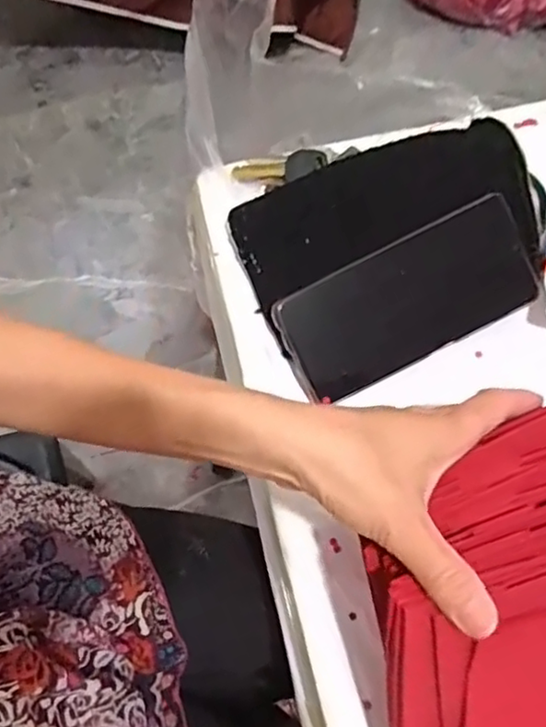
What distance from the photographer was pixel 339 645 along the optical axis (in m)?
0.400

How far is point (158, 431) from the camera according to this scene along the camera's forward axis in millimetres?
292

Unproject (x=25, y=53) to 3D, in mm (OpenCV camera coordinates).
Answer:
(-565, -687, 1476)

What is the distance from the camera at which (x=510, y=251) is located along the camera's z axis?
0.452m

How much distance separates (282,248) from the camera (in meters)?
0.451

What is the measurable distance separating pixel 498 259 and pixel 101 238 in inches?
40.67

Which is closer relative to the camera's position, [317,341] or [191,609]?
[317,341]

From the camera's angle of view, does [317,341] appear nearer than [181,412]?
No

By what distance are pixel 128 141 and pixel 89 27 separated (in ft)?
1.447

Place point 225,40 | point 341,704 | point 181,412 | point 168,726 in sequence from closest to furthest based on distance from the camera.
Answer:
point 181,412
point 341,704
point 168,726
point 225,40

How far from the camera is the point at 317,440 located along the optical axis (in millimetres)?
279

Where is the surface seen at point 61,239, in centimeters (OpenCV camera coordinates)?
(-44.8, -25.2, 133.7)

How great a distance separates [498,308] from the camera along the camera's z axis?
18.02 inches

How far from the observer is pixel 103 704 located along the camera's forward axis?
0.454m

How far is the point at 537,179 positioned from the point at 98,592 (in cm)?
44.2

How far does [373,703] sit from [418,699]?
8.3 centimetres

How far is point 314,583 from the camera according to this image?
1.349 ft

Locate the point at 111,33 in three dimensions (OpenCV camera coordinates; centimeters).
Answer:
(-39.6, -77.6, 160.2)

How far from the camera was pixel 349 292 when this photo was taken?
1.434 ft

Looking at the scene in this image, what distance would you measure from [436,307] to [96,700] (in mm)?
376

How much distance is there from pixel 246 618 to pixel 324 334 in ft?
0.922

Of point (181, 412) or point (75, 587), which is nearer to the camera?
point (181, 412)

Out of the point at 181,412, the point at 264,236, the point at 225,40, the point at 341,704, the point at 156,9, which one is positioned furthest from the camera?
the point at 156,9
